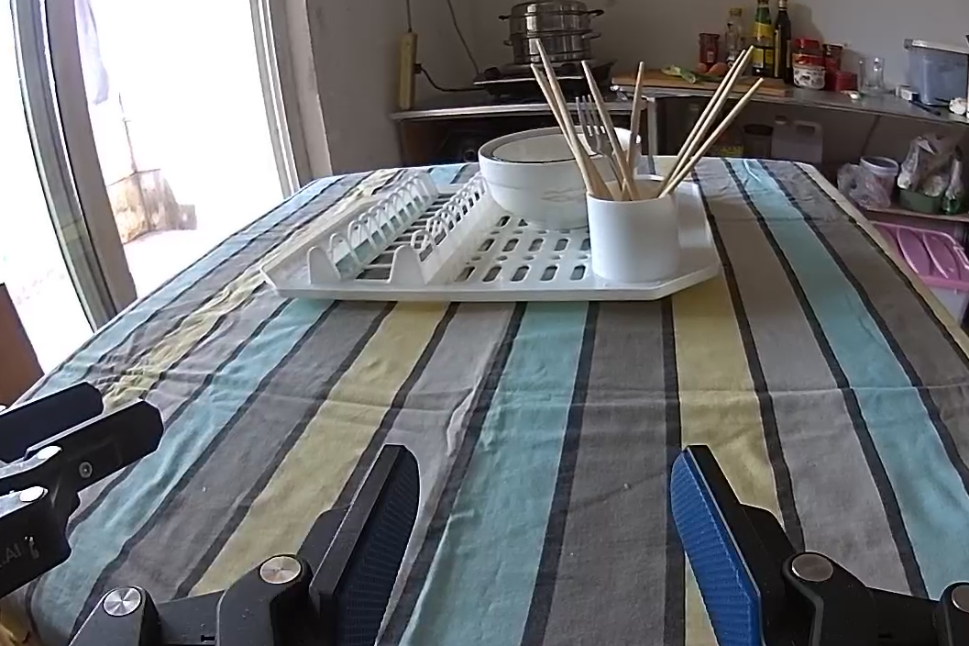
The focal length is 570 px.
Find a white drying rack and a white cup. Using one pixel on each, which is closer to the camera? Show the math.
White drying rack: pixel (430, 266), depth ~ 44.4 cm
White cup: pixel (633, 237), depth ~ 38.4 cm
Compare the depths: 38.4 < 44.4
Answer: white cup
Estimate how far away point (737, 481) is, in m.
0.242
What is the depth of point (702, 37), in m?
1.540
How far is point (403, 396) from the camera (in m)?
0.319
